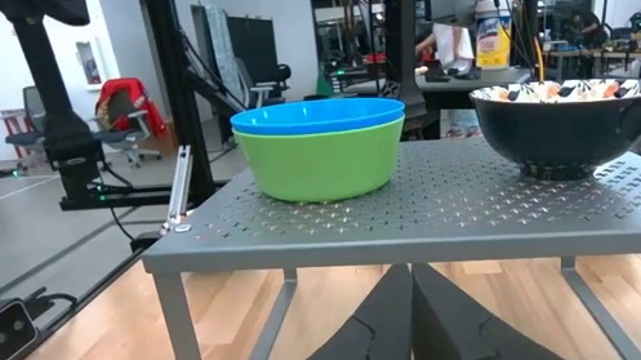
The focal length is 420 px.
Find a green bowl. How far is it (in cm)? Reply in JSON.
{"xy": [325, 161], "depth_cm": 24.6}
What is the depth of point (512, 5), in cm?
131.5
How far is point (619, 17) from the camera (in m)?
4.541
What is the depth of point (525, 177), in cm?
28.7
